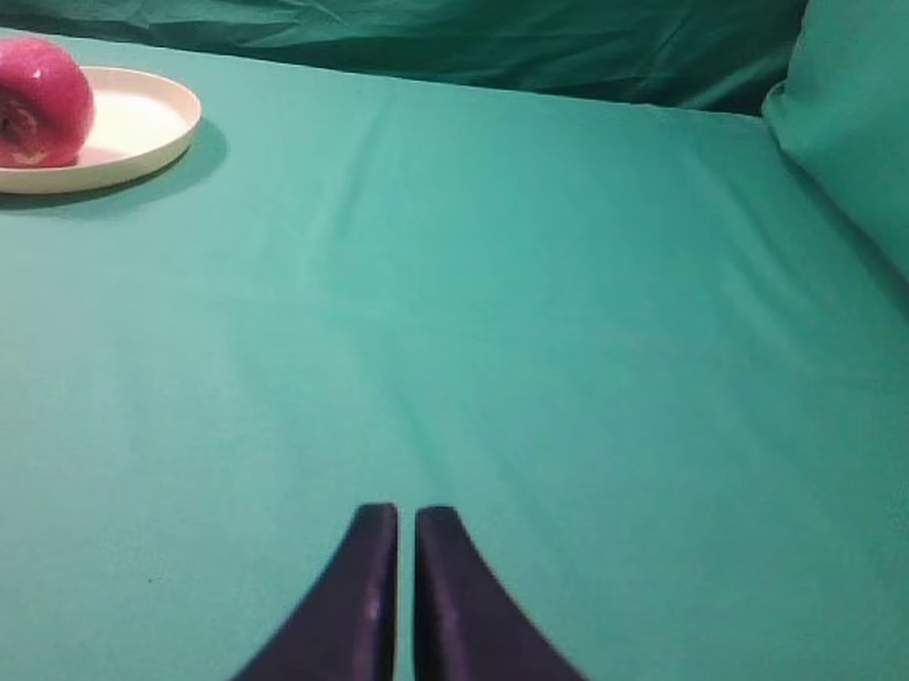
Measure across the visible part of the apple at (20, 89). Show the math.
Real size ≈ 8.0 cm
Opposite edges: (20, 37), (20, 167)
Size in pixels = 167 − 37 = 130 px
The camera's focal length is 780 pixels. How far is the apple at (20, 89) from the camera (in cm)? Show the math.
Depth = focal length × real size ÷ size in pixels = 780 × 8.0 ÷ 130 = 48.0 cm
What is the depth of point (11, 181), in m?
0.51
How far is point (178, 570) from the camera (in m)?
0.31
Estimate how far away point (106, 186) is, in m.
0.54
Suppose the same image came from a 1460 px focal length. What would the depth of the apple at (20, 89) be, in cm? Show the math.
Depth = focal length × real size ÷ size in pixels = 1460 × 8.0 ÷ 130 = 89.8 cm
